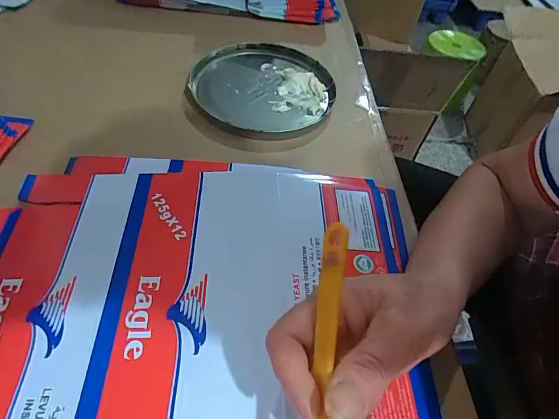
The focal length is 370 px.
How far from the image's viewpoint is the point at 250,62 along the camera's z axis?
466mm

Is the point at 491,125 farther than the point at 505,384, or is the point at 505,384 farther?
the point at 491,125

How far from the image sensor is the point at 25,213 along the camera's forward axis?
0.28m

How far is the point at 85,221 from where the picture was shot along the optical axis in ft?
0.92

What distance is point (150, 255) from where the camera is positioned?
26.2cm

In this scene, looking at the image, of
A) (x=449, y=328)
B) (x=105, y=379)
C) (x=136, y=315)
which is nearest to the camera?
(x=449, y=328)

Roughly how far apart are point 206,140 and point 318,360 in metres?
0.27

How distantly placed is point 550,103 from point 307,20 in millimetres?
1110

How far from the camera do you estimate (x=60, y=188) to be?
29.3 cm

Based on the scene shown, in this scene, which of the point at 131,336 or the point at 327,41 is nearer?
the point at 131,336

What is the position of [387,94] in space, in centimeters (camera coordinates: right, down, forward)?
(28.1, -30.0, 96.1)

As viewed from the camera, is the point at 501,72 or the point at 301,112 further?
the point at 501,72

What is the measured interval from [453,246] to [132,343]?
22.1 cm

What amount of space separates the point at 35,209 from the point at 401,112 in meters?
0.97

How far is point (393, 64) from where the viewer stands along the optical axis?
88.8cm

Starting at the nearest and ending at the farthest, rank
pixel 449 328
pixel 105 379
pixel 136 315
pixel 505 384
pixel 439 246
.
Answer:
pixel 449 328
pixel 105 379
pixel 136 315
pixel 439 246
pixel 505 384

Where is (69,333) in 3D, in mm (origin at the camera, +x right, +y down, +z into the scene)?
(-130, 77, 228)

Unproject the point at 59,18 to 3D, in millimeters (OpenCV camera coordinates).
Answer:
(-300, -260, 503)

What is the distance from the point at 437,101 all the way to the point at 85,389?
1065 mm

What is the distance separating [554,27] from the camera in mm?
1416

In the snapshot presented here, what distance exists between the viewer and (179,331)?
0.23 meters

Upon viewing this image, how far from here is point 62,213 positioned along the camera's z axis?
28.1 cm

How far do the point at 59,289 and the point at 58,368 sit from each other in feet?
0.17
